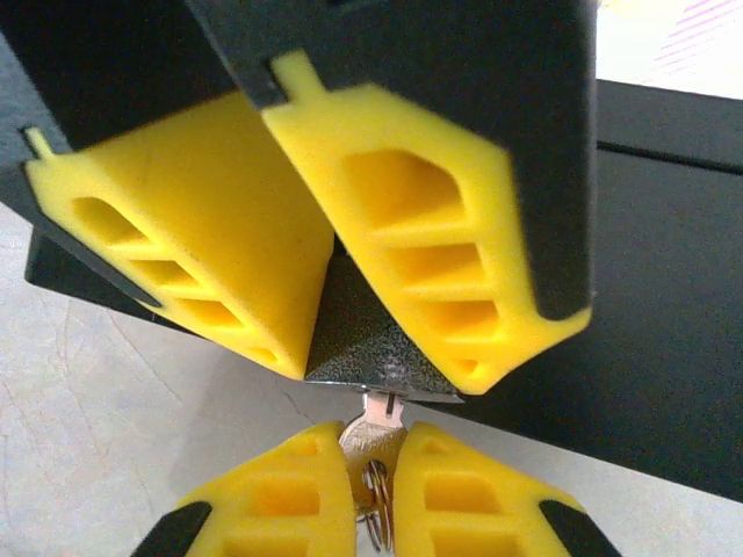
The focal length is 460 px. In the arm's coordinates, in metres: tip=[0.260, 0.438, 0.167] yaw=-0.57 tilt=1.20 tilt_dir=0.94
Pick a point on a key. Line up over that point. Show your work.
Key: at (374, 439)
Where the gripper would land: (373, 452)
Offset right in the image ≈ 0.000 m
Offset up in the image ≈ 0.001 m
Image right, in the arm's axes = (cos(yaw), sin(yaw)) = (cos(-0.57), sin(-0.57)) = (0.842, -0.540)
Image up, in the arm's axes = (-sin(yaw), cos(yaw)) = (0.540, 0.842)
Move = offset right × image right + offset up × image up = 0.000 × (0.842, -0.540) + 0.001 × (0.540, 0.842) = (0.001, 0.001) m
Goal = tip + move = (0.260, 0.438) + (0.001, 0.001) = (0.261, 0.439) m
Distance to move = √(0.001² + 0.001²) = 0.001 m
Lined up before moving (within 0.02 m)? 0.001 < 0.02, so yes
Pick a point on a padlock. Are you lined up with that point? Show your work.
Padlock: at (369, 342)
Where the gripper would land: (373, 452)
Offset right in the image ≈ -0.002 m
Offset up in the image ≈ 0.016 m
Image right, in the arm's axes = (cos(yaw), sin(yaw)) = (cos(-0.57), sin(-0.57)) = (0.842, -0.540)
Image up, in the arm's axes = (-sin(yaw), cos(yaw)) = (0.540, 0.842)
Move = offset right × image right + offset up × image up = -0.002 × (0.842, -0.540) + 0.016 × (0.540, 0.842) = (0.007, 0.015) m
Goal = tip + move = (0.260, 0.438) + (0.007, 0.015) = (0.267, 0.453) m
Distance to move = √(0.007² + 0.015²) = 0.017 m
Lined up (within 0.02 m)? 0.017 < 0.02, so yes
